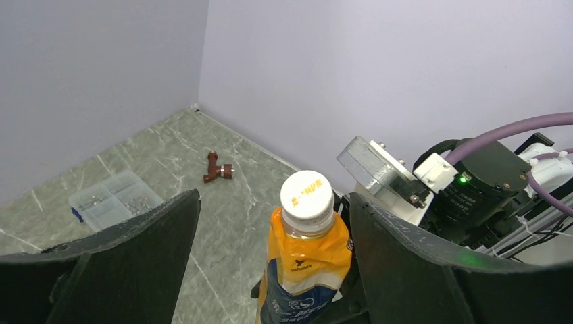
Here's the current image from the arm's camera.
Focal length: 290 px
- The white cap: how far in front of the fingers, along the direction the hand points (meters)?
- Roughly 0.007 m.
- teleop check: sideways distance from claw to the white cap (meters)?
- I'd say 0.018 m right.
- Am I to the right of the bottle, meaning I should slide left? True or false?
- false
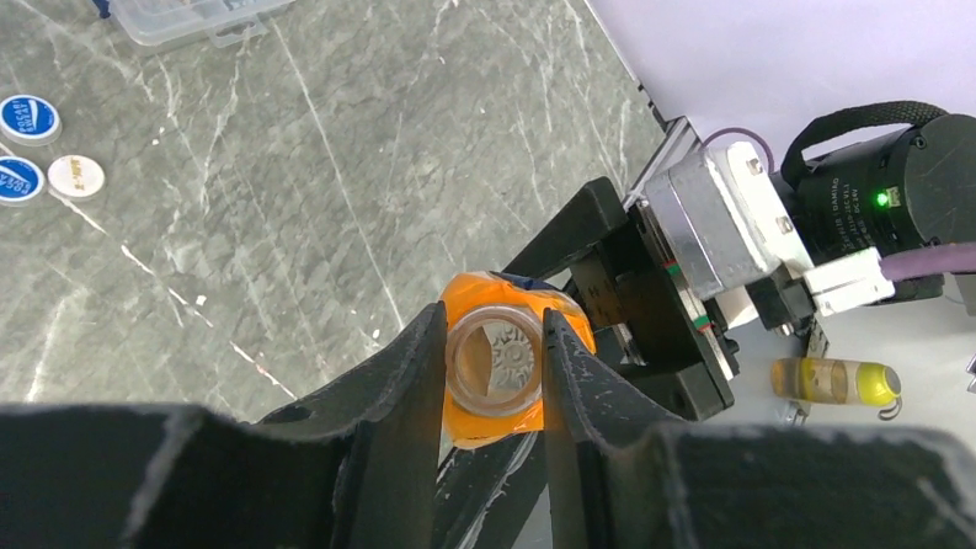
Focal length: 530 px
- The orange bottle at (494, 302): how far in front of the fingers, along the direction the hand points (meters)?
- Roughly 0.008 m.
- teleop check: sideways distance from claw to the white bottle cap at (31, 123) (meters)?
- I'd say 0.311 m left.
